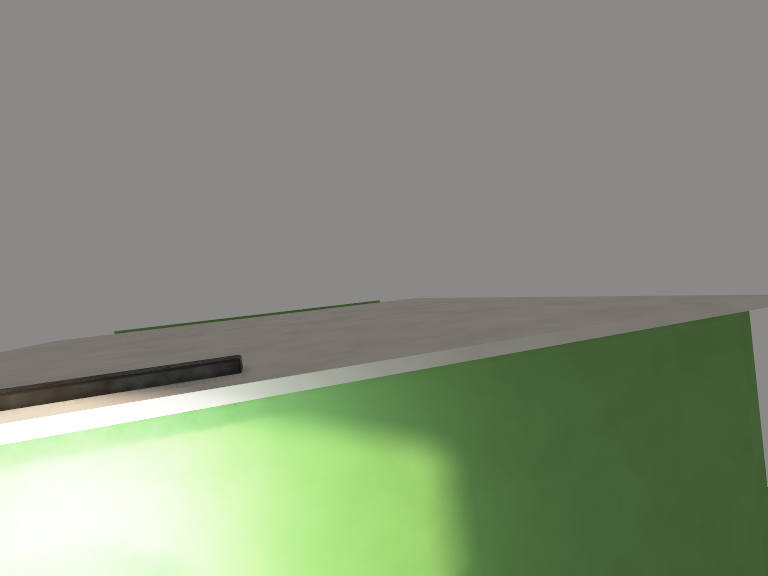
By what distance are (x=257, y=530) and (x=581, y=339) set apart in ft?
4.33

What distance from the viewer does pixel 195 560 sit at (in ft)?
3.89

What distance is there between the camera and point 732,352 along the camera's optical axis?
6.300 ft

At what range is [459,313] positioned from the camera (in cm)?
266.3

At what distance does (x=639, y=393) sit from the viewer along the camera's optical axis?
1.73 meters

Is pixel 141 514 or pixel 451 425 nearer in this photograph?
pixel 141 514

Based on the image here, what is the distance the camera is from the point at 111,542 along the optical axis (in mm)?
1123

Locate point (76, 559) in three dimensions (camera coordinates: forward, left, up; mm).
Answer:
(1097, 864, -763)

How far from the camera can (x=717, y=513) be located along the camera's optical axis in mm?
1857

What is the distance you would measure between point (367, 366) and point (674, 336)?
1.51 metres

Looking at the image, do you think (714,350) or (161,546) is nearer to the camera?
(161,546)

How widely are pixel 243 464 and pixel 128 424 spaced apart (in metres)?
0.35

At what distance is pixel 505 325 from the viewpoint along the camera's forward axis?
5.884ft

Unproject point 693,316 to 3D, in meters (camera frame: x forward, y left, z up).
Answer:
(1.680, -1.332, -0.123)

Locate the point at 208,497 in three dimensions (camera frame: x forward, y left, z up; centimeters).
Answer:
(120.2, 54.0, -64.5)

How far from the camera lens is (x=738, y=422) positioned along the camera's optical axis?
1.92 m

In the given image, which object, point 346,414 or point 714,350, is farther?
point 714,350

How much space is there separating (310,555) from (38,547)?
2.486 feet

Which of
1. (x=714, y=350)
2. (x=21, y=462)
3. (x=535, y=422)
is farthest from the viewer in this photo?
(x=714, y=350)

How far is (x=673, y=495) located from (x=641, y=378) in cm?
56.8

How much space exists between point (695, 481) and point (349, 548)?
1.65 metres

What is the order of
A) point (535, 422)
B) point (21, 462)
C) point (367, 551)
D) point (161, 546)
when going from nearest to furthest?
point (21, 462) → point (161, 546) → point (367, 551) → point (535, 422)

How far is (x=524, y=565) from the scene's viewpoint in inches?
60.30
